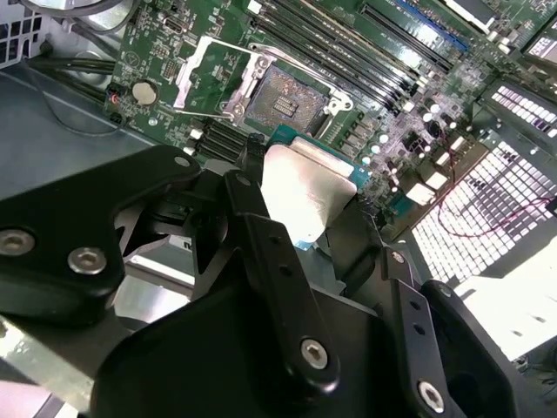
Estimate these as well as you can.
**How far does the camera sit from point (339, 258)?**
0.141 metres

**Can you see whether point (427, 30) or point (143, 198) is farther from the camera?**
Point (427, 30)

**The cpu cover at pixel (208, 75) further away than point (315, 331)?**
Yes

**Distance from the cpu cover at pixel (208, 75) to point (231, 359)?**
0.275 metres

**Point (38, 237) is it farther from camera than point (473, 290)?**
No

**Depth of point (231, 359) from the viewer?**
0.062 metres

